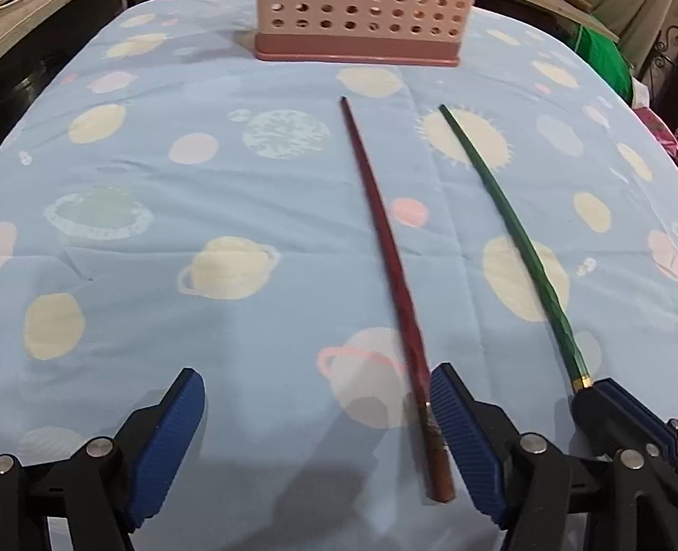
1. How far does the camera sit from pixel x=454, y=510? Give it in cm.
11.5 centimetres
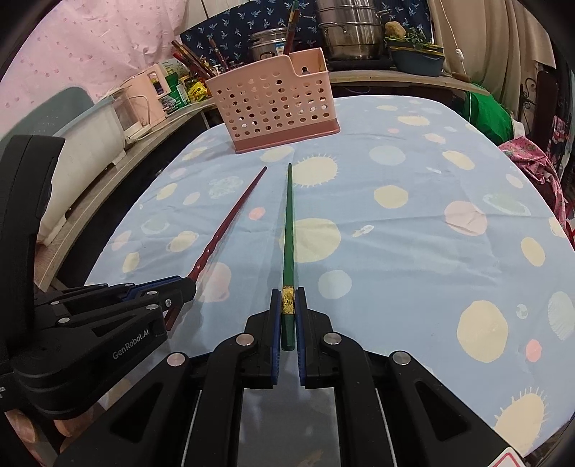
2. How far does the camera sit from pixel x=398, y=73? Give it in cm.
57.0 centimetres
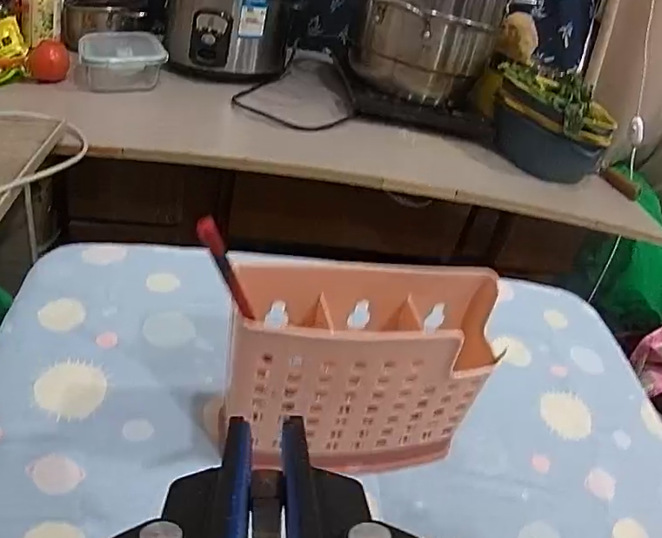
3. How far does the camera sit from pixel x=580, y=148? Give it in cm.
84.3 centimetres
